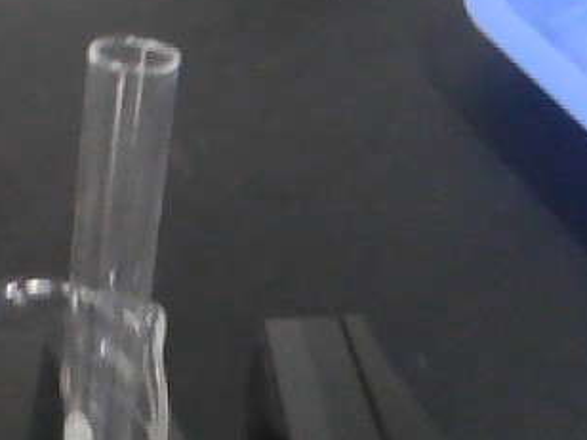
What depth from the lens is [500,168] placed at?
0.345m

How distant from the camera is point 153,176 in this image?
7.79 inches

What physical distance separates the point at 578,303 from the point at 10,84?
26.2 cm

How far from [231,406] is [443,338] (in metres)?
0.070

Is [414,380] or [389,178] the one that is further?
[389,178]

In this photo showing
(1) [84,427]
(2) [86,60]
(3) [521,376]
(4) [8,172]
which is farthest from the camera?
(2) [86,60]

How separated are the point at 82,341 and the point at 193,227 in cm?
14.0

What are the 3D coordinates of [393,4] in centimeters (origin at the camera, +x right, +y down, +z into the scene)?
(4.3, -9.2, 40.7)

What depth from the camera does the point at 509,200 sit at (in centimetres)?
33.7

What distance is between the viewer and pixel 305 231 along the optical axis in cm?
34.3

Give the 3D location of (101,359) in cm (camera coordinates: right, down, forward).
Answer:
(-4.3, 3.2, 21.3)

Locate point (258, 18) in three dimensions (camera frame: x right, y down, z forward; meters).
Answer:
(-0.015, -0.091, 0.419)

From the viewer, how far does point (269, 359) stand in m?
0.107

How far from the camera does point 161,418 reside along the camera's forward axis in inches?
7.87

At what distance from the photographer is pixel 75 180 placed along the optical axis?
0.380 m

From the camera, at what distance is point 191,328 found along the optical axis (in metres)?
0.327

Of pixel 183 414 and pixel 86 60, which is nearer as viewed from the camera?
pixel 183 414

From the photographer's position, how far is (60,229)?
36.6 cm

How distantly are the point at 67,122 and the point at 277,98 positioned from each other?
0.307ft

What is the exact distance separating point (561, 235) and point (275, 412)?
0.797 feet

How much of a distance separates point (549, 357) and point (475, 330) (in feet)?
0.073

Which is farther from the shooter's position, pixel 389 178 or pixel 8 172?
pixel 8 172

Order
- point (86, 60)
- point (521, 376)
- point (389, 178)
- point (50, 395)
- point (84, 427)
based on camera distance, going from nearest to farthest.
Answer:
point (50, 395)
point (84, 427)
point (521, 376)
point (389, 178)
point (86, 60)
